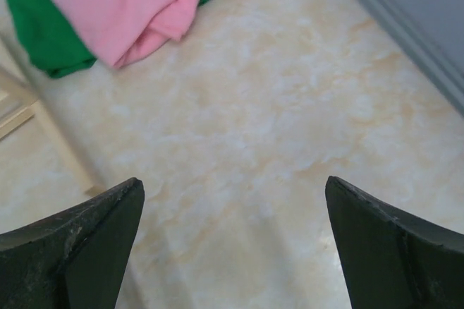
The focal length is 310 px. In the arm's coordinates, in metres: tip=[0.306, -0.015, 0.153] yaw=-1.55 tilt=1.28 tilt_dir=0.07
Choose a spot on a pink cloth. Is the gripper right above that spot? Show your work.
Pink cloth: pixel (129, 8)
Where the gripper would land: (258, 224)
Error right in the picture ≈ -0.138 m
Error up in the picture ≈ 0.233 m
Picture right, in the arm's axes = (cos(yaw), sin(yaw)) = (cos(-1.55), sin(-1.55)) = (0.021, -1.000)
Picture up, in the arm's axes = (-sin(yaw), cos(yaw)) = (1.000, 0.021)
Move = error right × picture right + error up × picture up = -0.138 × (0.021, -1.000) + 0.233 × (1.000, 0.021) = (0.230, 0.143) m
Goal = tip + move = (0.306, -0.015) + (0.230, 0.143) = (0.536, 0.128) m
Distance to move = √(0.230² + 0.143²) = 0.271 m
Lined up (within 0.02 m)? 0.271 ≥ 0.02, so no
